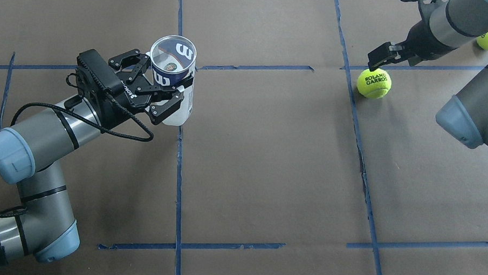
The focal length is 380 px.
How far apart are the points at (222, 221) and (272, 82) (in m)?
0.340
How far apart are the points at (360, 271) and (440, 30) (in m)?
0.468
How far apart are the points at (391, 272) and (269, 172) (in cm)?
29.9
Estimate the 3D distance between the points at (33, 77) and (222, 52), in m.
0.451
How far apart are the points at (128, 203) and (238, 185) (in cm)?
23.5
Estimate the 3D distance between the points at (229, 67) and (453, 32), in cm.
44.1
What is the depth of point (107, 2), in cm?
95.8
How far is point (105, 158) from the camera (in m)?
0.821
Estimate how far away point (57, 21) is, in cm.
93.9
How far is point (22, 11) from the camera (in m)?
0.945
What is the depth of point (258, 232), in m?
0.766
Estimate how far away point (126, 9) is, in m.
0.952
